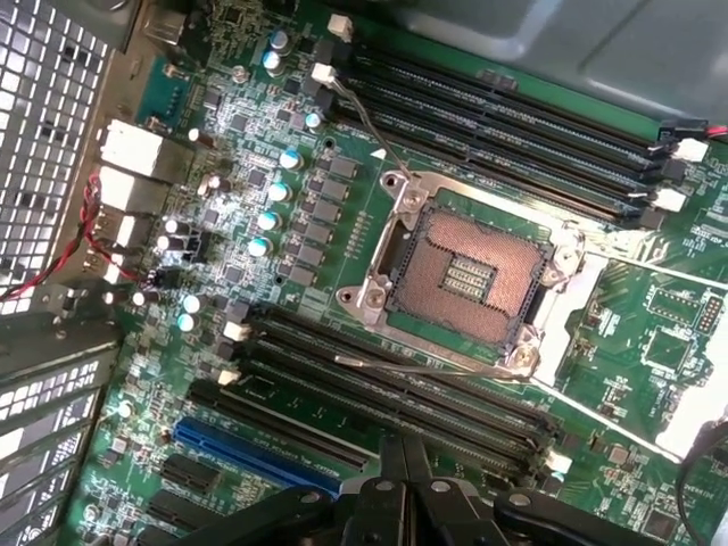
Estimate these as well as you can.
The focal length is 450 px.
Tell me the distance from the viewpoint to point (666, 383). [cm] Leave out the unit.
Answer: 19.6
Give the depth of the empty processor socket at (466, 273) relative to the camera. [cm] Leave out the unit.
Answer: 20.0
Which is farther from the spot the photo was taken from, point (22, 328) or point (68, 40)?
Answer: point (22, 328)
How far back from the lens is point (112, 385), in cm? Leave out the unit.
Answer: 22.3
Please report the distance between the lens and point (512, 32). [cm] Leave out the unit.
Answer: 17.2
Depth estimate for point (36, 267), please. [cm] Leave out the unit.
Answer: 17.8
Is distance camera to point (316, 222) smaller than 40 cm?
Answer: Yes.
